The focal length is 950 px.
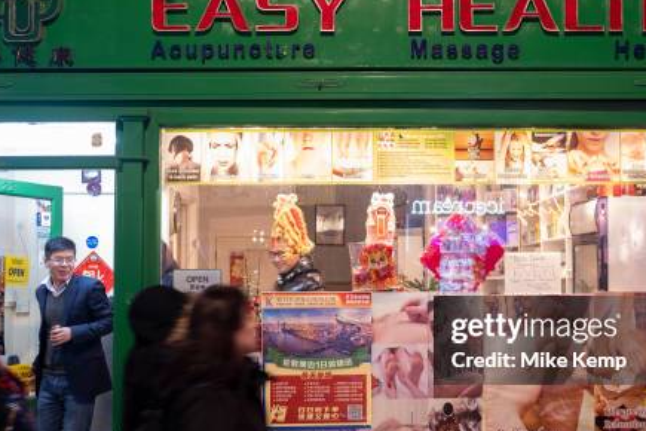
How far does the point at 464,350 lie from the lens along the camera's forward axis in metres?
6.46

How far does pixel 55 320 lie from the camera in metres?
7.58

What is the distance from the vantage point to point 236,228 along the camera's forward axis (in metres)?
6.62

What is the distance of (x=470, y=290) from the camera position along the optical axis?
6.51 meters

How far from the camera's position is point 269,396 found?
6489 millimetres

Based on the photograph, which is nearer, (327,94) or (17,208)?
(327,94)

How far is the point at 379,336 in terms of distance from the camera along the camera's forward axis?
21.3 feet

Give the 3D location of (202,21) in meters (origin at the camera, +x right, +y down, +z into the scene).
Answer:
(-0.83, -1.34, 6.62)

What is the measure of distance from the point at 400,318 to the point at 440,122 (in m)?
1.38

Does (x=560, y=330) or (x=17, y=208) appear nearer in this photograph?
(x=560, y=330)

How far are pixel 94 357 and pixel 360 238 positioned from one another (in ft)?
7.87

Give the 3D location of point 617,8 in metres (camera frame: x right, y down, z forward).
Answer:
(2.03, -1.43, 6.53)

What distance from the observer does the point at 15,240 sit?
27.2ft

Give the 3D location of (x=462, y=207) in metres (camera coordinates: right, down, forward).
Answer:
(0.97, -0.06, 6.58)

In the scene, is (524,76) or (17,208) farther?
(17,208)

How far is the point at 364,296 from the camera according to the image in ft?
21.4

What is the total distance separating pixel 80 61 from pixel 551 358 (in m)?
3.84

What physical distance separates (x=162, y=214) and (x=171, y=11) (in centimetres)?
141

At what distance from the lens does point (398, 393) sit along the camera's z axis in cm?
646

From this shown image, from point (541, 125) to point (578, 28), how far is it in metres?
0.72

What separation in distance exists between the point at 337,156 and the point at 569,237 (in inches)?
67.2
